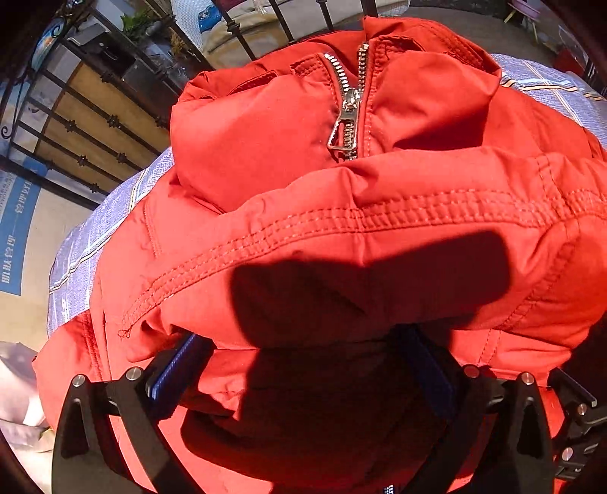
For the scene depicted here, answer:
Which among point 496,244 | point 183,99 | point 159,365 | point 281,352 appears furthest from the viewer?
point 183,99

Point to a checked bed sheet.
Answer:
(95,243)

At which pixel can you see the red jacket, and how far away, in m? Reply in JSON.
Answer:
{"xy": [342, 236], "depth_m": 0.066}

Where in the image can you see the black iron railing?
(114, 121)

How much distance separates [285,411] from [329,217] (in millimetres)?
85

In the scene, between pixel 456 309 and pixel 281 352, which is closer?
pixel 456 309

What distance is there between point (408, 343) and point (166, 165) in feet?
1.027

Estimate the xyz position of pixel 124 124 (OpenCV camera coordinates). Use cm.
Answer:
(-54.5, -39.8, 46.3)

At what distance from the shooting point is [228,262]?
0.071 metres

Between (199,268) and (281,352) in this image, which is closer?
(199,268)

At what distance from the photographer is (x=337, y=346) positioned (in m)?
0.095

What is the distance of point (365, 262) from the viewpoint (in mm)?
67

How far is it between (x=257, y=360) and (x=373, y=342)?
53 millimetres

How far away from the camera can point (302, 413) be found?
85 millimetres

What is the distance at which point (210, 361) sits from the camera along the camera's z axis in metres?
0.100

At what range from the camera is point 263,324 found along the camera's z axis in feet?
0.260

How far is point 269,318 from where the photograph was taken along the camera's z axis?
3.08 inches

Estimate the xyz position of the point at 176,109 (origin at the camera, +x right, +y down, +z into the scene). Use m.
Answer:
(-0.090, -0.104, 0.124)

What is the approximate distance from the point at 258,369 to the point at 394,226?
83 mm

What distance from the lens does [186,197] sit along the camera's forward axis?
0.453ft
